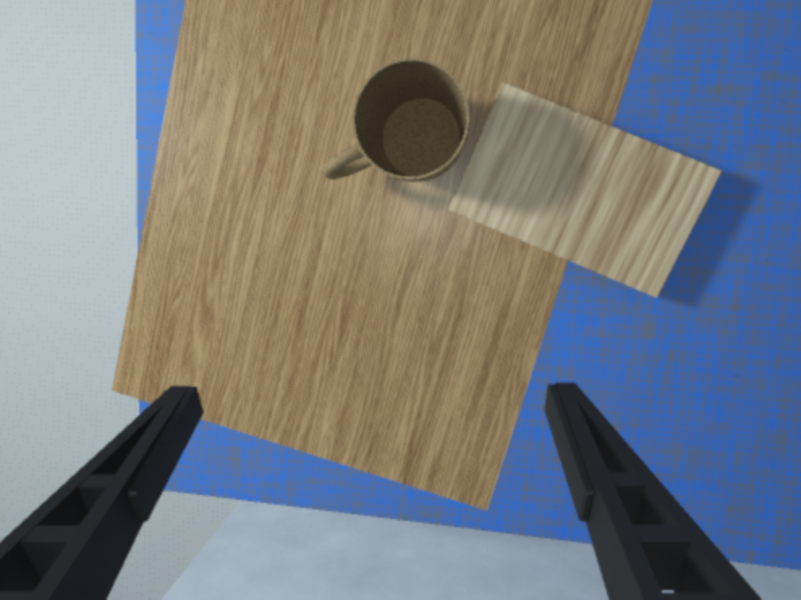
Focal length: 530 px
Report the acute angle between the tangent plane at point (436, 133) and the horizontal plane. Roughly 0 degrees.
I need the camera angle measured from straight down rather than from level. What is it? Roughly 11 degrees.
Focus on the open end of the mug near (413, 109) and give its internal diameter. Roughly 77 mm.
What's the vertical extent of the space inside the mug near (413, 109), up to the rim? Roughly 87 mm.
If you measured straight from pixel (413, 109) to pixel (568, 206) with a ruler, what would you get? Roughly 152 mm.
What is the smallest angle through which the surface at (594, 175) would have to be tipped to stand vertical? Roughly 90 degrees.
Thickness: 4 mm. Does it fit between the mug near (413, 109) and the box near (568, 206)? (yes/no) Yes.
